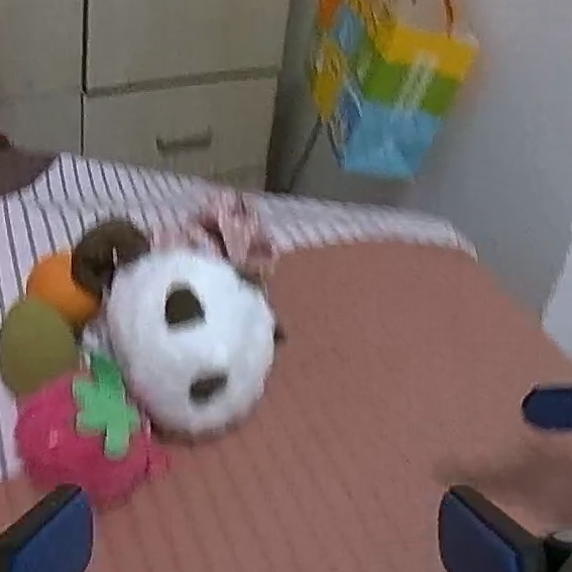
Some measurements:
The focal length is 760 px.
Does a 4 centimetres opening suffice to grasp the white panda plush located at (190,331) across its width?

nope

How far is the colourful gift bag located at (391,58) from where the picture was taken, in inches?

31 inches

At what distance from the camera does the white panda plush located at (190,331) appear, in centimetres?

32 centimetres

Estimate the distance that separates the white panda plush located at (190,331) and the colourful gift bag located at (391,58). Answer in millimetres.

570 millimetres

